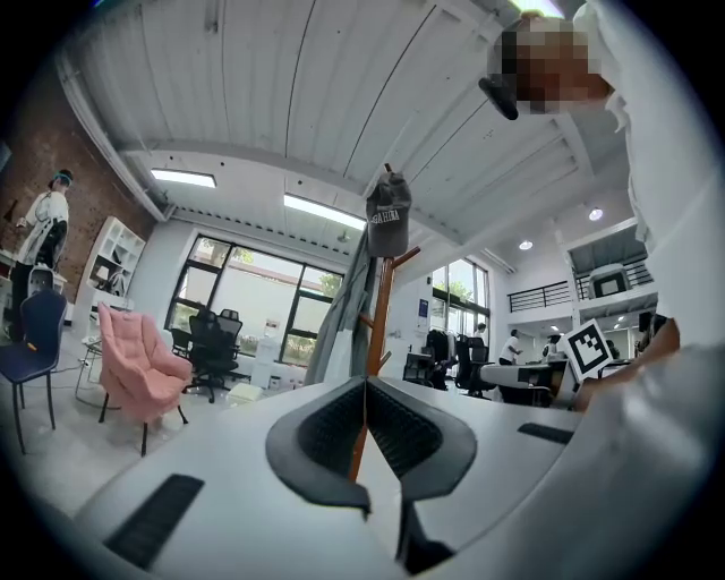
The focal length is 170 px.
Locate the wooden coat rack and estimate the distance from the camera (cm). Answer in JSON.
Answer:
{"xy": [375, 322], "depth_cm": 42.8}

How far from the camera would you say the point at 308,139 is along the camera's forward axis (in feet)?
4.64

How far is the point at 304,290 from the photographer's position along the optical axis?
372.6 cm

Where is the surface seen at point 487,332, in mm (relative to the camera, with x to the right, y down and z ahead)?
(4989, 1683, 6037)

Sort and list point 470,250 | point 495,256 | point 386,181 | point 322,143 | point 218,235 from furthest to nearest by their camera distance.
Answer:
point 495,256, point 218,235, point 470,250, point 322,143, point 386,181

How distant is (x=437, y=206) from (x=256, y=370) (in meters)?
3.79

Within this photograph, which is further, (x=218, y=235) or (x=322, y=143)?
(x=218, y=235)

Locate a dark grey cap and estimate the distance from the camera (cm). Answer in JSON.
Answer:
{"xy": [390, 221], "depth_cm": 44.1}

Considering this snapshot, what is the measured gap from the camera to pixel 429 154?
4.644ft

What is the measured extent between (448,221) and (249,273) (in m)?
3.88

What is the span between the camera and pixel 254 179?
77.18 inches

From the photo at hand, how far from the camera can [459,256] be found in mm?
2681

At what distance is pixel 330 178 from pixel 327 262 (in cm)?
213.5

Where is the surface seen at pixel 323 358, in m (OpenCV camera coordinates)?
(-0.106, 0.173, 0.417)

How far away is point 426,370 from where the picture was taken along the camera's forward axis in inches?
172.01

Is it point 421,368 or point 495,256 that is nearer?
point 421,368

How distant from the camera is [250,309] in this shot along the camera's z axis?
10.349 feet

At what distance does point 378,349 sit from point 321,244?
137.07 inches

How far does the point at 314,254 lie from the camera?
3566mm
